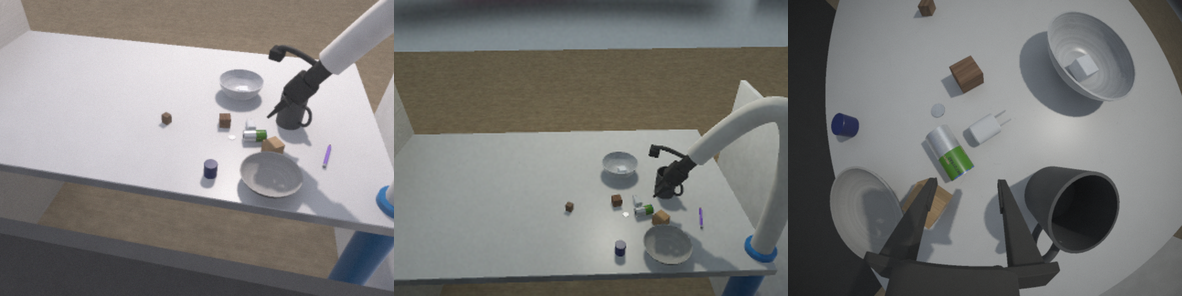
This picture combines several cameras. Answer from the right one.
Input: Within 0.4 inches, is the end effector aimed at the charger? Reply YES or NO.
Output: NO
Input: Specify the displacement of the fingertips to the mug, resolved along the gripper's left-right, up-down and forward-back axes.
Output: 5.1 inches right, 3.0 inches down and 1.0 inches forward
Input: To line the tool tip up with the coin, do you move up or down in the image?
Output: Up
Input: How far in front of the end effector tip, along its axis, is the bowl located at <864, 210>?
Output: 1.6 inches
